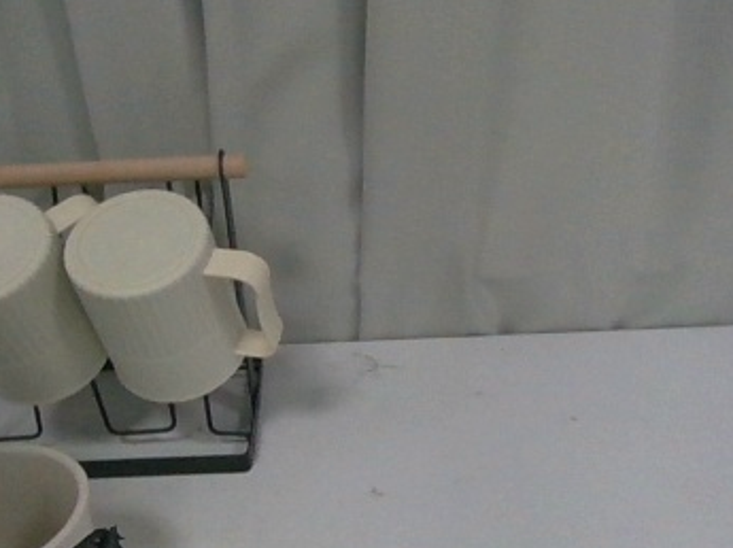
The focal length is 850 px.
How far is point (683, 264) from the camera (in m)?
0.599
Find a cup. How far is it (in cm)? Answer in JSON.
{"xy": [154, 279], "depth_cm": 41.3}
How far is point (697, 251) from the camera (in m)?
0.592
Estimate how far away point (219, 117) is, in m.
0.507
